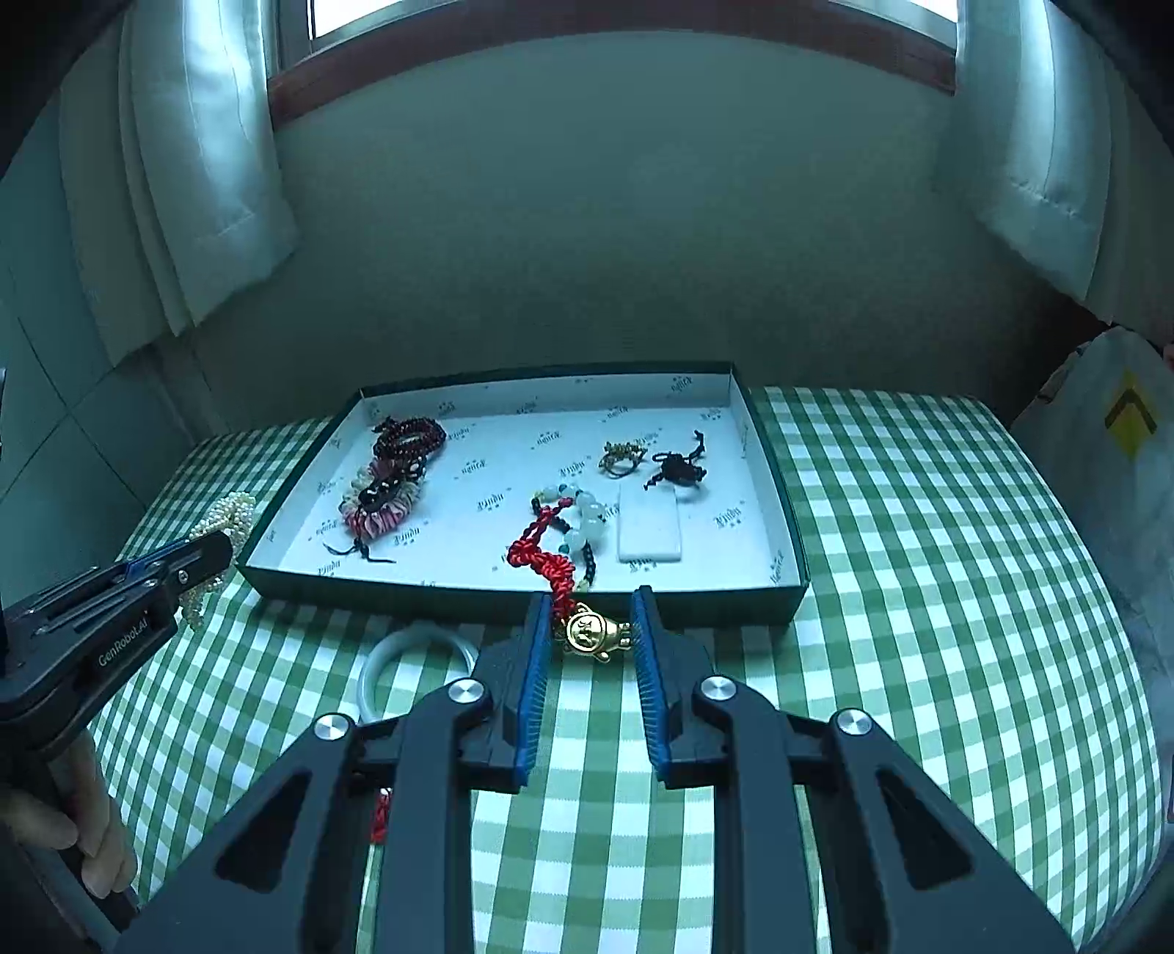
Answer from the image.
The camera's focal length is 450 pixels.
how wide the white slab is?
3.6 centimeters
Figure out whether the white slab or the gold charm is nearer the camera.
The gold charm
Tell me the distance from the viewpoint to the green checked cloth.
20.8 centimeters
Depth estimate for the shallow dark-green box, please.
19.8 centimeters
